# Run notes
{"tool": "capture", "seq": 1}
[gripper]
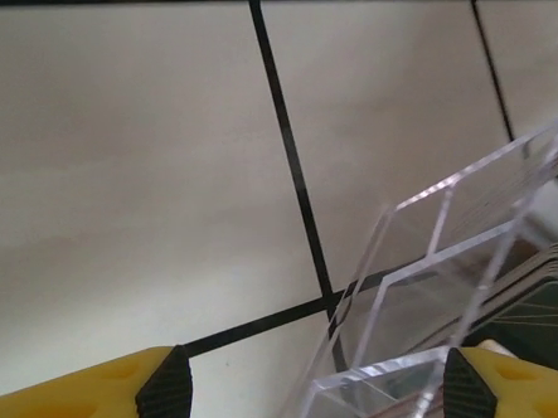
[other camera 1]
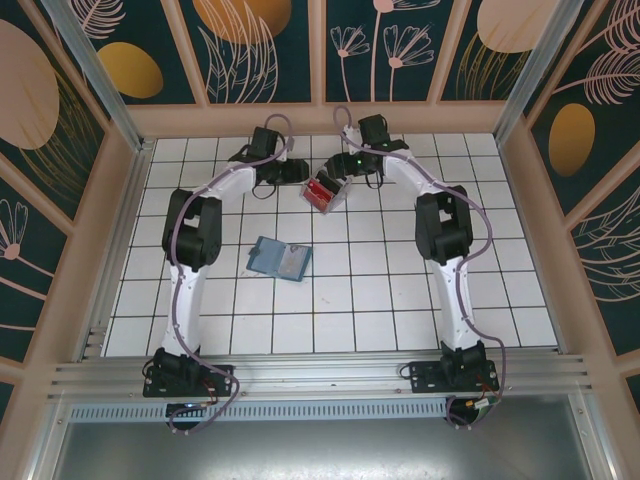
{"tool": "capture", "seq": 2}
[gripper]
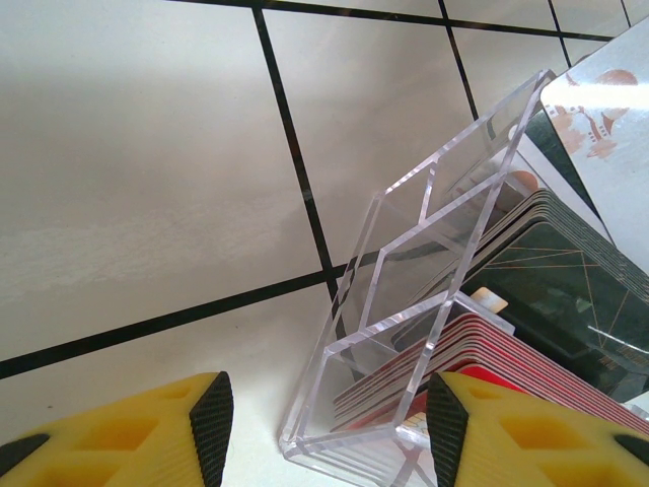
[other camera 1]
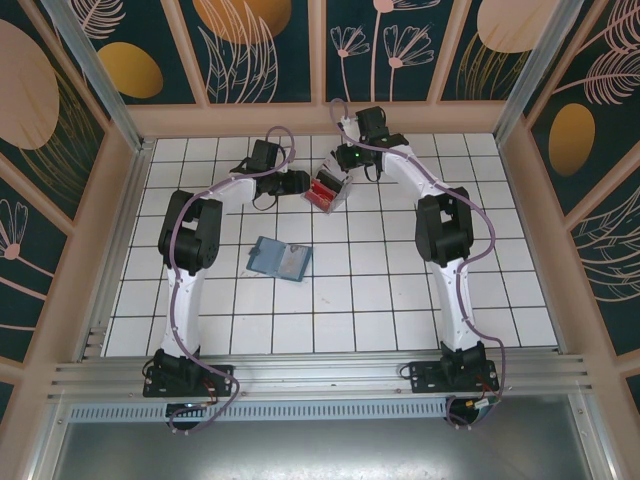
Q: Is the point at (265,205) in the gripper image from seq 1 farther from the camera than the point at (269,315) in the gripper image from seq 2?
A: yes
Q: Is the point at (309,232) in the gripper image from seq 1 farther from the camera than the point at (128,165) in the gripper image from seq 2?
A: yes
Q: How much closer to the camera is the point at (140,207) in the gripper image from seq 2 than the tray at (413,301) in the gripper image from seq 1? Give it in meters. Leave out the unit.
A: 0.053
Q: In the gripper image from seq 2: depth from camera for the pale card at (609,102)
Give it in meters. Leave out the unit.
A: 0.101
